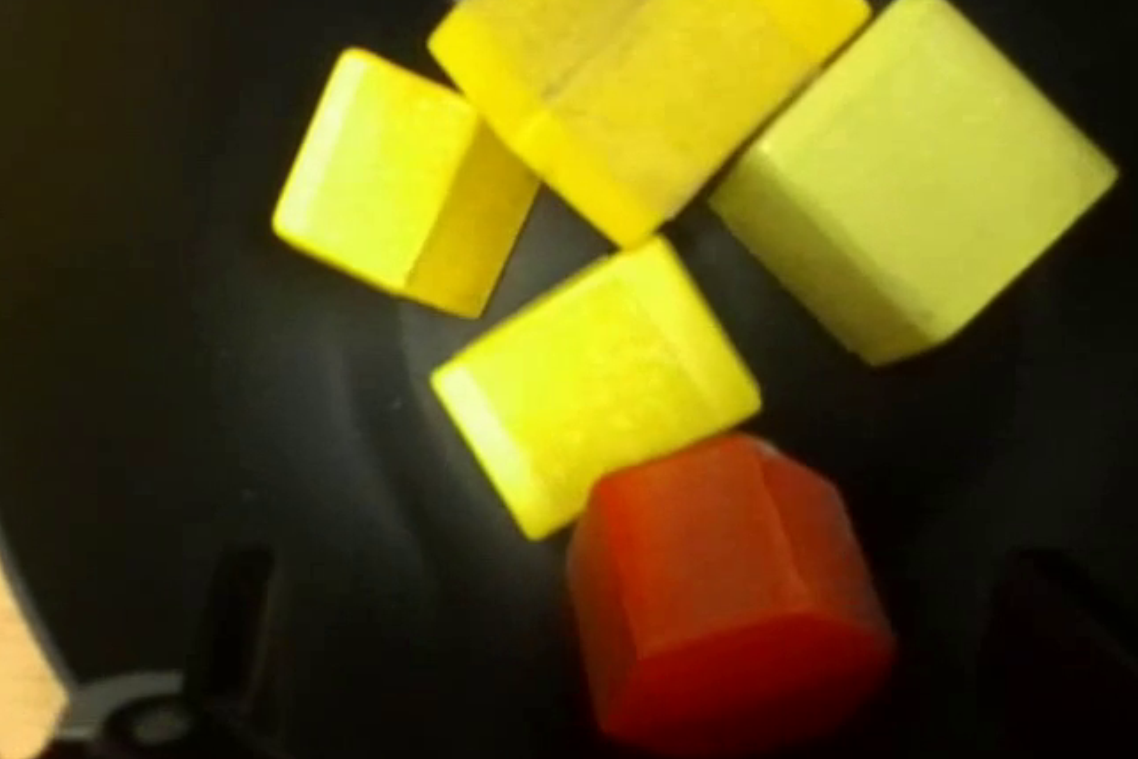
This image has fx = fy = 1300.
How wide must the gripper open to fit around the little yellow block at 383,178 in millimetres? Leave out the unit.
34
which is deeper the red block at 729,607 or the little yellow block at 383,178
little yellow block
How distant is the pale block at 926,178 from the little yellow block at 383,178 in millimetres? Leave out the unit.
68
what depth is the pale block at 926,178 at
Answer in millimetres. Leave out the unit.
157
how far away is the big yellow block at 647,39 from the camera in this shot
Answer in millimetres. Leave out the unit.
157
